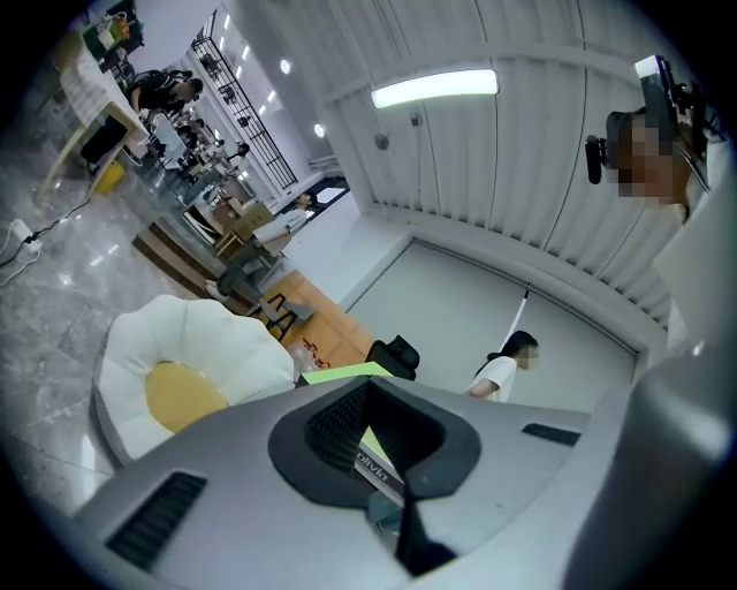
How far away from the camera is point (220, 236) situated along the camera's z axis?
2.111 m

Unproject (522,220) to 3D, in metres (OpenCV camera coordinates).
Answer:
(1.606, -0.745, 1.356)

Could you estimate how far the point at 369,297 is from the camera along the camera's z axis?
2171mm

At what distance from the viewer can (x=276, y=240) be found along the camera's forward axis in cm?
171.5

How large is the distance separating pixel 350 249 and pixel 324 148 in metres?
5.762

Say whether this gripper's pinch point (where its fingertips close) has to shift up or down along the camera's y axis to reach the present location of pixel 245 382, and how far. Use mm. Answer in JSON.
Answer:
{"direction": "down", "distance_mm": 327}

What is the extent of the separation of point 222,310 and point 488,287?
7.521ft

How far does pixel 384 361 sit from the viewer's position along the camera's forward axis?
127.6 centimetres

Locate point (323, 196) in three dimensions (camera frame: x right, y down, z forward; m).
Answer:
(-1.387, -3.134, 5.142)

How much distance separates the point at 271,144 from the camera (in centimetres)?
482.6

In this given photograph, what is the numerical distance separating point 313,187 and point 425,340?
6.994 m

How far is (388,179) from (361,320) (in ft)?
6.733

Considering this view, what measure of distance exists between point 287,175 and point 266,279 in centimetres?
583.6

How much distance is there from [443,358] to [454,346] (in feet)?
0.524

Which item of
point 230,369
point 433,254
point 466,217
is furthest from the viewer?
point 433,254

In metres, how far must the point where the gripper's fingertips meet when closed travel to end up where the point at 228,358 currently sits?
0.833

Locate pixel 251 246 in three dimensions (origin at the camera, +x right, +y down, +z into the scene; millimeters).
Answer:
(-1203, -496, 1614)

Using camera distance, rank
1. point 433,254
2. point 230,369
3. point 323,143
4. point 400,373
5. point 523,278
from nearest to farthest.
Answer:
point 230,369 → point 400,373 → point 523,278 → point 433,254 → point 323,143

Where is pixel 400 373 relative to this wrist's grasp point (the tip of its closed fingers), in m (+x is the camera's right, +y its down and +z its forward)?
(0.266, 0.594, 1.193)

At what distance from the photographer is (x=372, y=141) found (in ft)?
6.129

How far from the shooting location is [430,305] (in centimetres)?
183.3

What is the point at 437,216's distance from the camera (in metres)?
2.212

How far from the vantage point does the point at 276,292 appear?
234.9 cm

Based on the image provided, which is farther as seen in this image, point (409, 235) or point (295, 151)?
point (295, 151)

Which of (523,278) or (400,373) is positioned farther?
(523,278)

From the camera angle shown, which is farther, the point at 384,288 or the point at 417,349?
the point at 384,288

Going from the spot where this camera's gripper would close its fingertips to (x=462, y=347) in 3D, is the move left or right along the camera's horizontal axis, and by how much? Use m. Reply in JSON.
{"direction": "right", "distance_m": 0.897}
